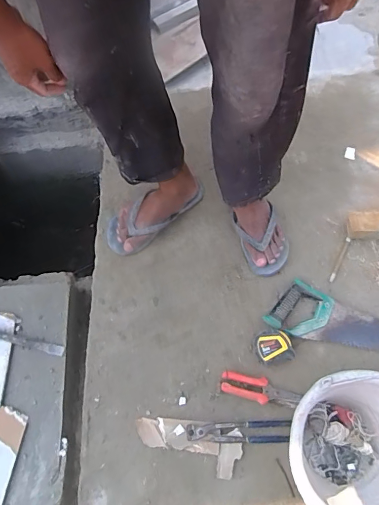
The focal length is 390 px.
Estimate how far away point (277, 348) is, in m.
0.799
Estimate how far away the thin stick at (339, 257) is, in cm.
88.7
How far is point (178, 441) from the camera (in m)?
0.764
